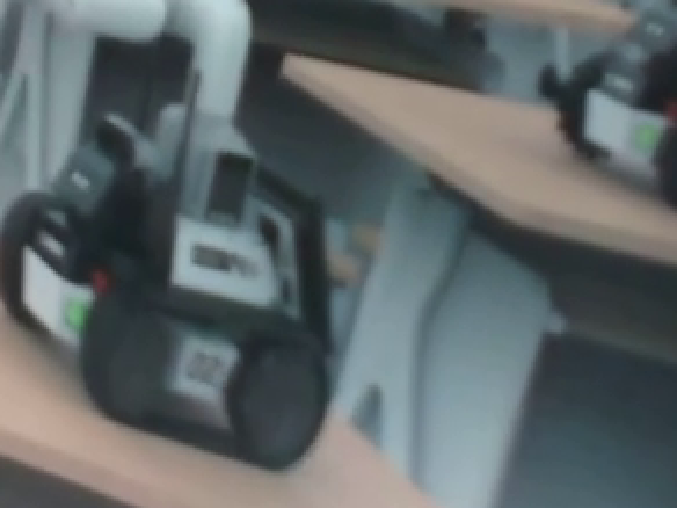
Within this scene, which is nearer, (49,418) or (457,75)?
(457,75)

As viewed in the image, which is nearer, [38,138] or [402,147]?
[402,147]

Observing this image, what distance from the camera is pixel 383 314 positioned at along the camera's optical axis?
0.176m

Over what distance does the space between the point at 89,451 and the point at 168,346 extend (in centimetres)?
2.4

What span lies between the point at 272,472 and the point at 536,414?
4.3 centimetres

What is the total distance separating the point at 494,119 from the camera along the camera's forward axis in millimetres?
164

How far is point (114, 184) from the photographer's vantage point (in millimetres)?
204

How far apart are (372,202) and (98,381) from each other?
0.058m

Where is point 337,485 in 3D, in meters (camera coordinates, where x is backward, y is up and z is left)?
(-0.182, -0.030, 0.000)

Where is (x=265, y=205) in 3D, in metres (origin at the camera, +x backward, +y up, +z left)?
(-0.187, 0.007, 0.010)

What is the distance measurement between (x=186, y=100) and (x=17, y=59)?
3.6cm

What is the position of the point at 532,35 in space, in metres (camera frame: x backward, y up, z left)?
(-0.160, 0.025, -0.022)

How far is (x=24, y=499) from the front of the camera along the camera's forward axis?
0.220 meters

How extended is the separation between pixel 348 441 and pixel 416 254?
27mm

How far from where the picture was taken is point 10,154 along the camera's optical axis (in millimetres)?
218

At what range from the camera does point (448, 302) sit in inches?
6.67

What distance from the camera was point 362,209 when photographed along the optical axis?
0.579 ft

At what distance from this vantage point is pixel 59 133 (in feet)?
0.693

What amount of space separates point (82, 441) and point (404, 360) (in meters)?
0.062

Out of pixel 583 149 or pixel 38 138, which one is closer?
pixel 583 149

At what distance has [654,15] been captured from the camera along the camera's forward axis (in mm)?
151
